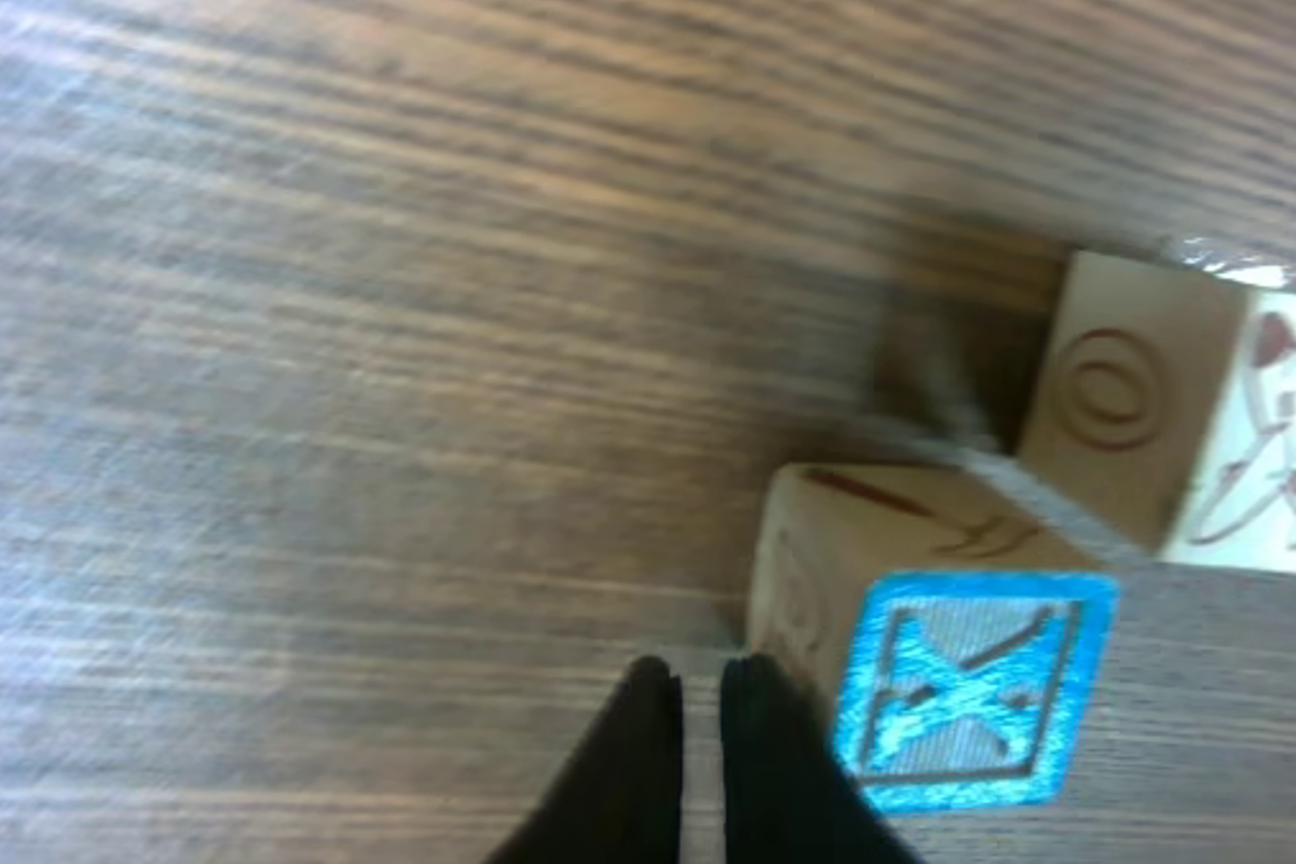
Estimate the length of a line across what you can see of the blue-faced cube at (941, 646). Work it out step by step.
Actual span ≈ 4.1 cm
Edges: (751, 606), (1094, 678)
Span in pixels = √((1094 − 751)² + (678 − 606)²) = 350 px
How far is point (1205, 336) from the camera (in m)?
0.09
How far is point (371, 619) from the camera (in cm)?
10.2
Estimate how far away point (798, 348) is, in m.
0.10
